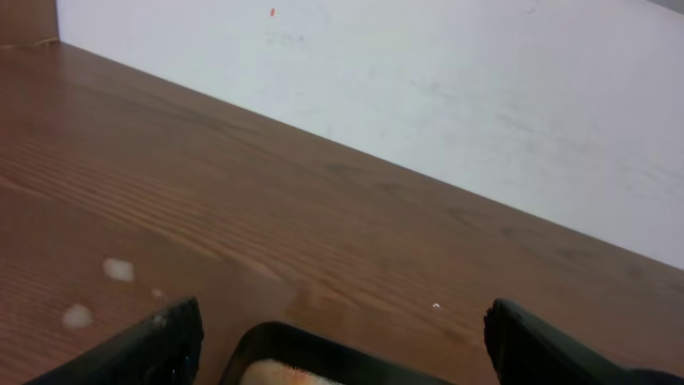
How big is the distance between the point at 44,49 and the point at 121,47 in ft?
0.376

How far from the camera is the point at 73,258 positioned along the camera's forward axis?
0.879 ft

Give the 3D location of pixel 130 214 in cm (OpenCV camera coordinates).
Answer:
(-19.9, 2.0, 32.3)

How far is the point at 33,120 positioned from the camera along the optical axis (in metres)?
0.390

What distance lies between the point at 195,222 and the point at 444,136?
1.315ft

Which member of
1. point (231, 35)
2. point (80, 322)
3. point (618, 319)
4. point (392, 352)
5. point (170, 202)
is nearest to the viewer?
point (80, 322)

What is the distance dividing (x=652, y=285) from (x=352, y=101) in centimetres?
56.7

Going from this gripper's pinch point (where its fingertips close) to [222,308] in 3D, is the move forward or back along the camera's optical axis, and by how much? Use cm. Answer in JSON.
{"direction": "forward", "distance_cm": 17.9}

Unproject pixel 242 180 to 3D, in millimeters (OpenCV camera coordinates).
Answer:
(-125, -16, 426)

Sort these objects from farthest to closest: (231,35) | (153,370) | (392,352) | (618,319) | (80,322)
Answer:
(231,35) → (618,319) → (392,352) → (80,322) → (153,370)

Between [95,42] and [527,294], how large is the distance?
2.415 ft

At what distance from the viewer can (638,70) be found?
19.55 inches

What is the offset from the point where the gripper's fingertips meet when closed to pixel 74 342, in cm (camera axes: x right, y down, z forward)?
(-17.2, 6.2, 12.5)

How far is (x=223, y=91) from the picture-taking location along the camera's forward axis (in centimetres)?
56.2

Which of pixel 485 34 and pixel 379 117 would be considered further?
pixel 379 117

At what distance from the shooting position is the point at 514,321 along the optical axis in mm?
81

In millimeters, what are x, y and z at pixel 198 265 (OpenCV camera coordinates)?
(-126, 63, 300)

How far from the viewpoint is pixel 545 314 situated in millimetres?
399

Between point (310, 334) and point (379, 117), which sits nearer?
point (310, 334)

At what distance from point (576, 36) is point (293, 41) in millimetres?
402

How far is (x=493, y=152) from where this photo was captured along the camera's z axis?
1.878 ft

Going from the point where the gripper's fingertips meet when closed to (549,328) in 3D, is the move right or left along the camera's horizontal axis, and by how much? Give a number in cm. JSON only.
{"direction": "right", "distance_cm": 4.5}

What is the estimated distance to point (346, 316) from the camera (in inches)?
12.08

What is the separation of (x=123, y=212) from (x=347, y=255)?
8.76 inches

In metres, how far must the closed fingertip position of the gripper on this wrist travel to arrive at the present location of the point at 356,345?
0.212

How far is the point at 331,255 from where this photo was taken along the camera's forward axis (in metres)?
0.367
